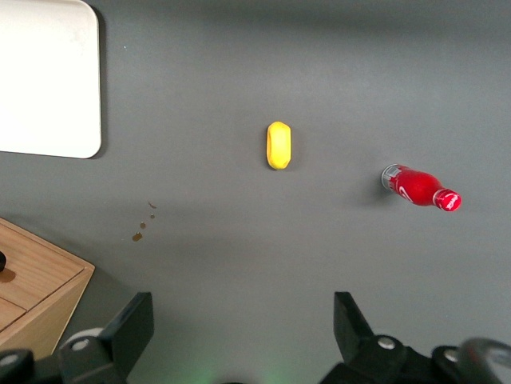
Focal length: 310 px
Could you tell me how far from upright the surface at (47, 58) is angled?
90°
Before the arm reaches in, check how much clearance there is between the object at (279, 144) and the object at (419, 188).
17.7 cm
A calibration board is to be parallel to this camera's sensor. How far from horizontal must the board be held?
12°
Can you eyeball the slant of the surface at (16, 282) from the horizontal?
83°
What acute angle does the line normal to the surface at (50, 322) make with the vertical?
85°
